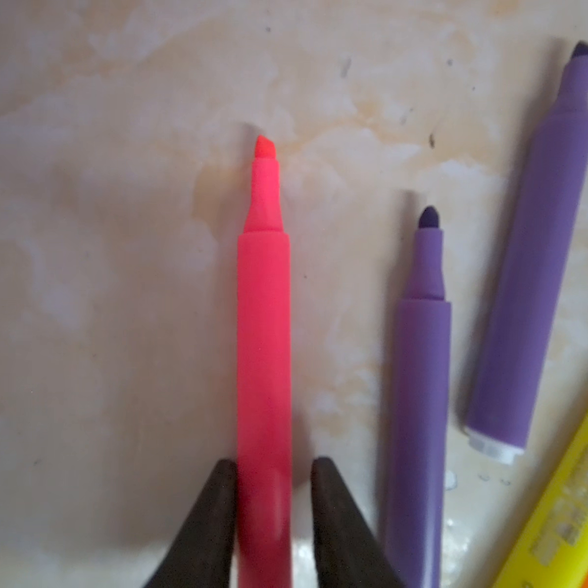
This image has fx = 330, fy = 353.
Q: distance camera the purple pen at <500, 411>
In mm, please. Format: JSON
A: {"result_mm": 95}
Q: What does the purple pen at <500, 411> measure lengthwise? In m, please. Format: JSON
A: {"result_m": 0.124}
